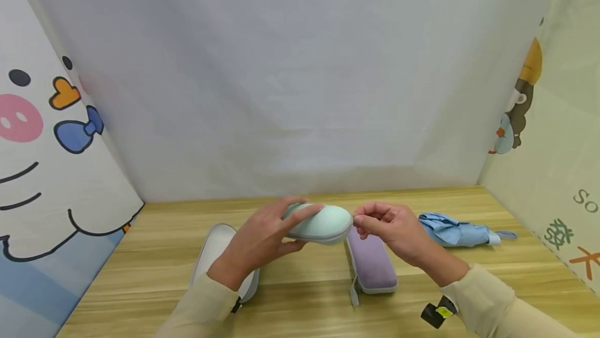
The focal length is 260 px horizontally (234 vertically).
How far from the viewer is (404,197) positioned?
2.380 feet

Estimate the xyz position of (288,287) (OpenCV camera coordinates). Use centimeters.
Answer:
(-2.3, 27.2, 53.3)

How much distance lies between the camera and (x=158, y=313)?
0.48 meters

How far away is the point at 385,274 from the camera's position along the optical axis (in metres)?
0.49

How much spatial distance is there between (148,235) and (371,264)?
1.777 feet

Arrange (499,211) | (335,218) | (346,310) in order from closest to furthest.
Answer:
1. (335,218)
2. (346,310)
3. (499,211)

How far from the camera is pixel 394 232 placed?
1.214 ft

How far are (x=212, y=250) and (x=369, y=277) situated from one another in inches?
13.22

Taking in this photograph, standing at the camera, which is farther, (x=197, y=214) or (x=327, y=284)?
(x=197, y=214)

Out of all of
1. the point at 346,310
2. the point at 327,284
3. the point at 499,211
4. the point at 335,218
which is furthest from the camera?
the point at 499,211

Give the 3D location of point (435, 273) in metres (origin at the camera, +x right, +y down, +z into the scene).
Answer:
(0.188, 0.160, 0.354)

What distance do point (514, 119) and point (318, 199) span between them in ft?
1.78

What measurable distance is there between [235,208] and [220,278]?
1.062ft

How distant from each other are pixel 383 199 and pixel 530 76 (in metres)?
0.46

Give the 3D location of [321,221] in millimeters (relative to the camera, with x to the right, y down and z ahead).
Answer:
(33, 87, 386)

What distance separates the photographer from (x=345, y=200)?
68.9cm

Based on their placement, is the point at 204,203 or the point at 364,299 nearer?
the point at 364,299

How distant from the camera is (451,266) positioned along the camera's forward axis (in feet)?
1.12

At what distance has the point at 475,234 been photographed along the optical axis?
1.855 feet

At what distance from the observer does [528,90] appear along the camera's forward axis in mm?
610

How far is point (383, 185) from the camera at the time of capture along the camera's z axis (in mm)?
744

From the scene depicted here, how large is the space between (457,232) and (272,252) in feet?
1.41

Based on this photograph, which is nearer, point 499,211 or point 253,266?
point 253,266
